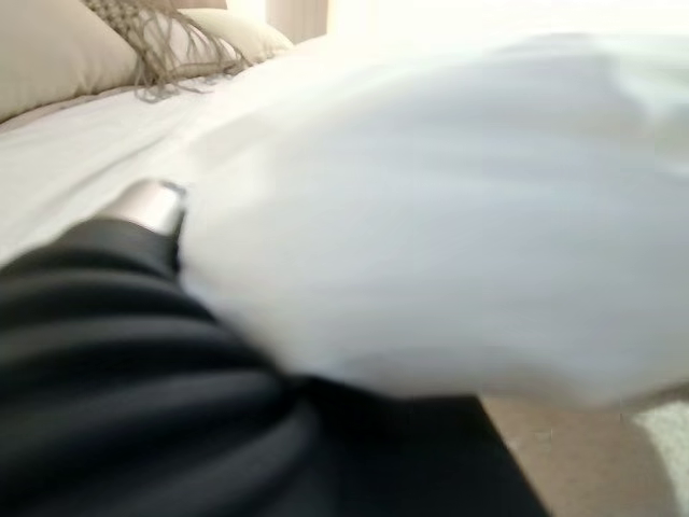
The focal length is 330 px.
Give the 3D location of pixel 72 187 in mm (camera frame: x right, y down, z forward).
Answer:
(-270, -52, 376)

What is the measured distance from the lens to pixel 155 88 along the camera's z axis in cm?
78.9

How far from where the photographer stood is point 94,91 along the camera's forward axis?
69.8 centimetres

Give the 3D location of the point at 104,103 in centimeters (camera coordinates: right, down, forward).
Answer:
(-40.9, -24.9, 65.6)

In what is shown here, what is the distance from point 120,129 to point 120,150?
0.298 feet

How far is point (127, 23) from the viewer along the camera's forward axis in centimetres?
83.8

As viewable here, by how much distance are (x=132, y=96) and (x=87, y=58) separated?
10.0 cm

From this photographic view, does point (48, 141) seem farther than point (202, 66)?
No

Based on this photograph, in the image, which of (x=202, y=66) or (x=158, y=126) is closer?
(x=158, y=126)

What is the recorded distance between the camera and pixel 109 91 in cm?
73.0

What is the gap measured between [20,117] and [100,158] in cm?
23.7

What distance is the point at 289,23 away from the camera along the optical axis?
255.4cm

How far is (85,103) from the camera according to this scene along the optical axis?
2.118 ft

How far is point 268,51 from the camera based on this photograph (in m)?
1.399

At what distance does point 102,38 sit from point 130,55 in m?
0.058

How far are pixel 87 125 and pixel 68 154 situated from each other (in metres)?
0.124

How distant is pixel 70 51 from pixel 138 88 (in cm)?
13.1

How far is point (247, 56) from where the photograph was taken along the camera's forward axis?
47.23 inches

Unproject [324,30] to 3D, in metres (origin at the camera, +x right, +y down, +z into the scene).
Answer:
(0.023, -1.573, 2.647)

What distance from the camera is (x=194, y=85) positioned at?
86.2 centimetres
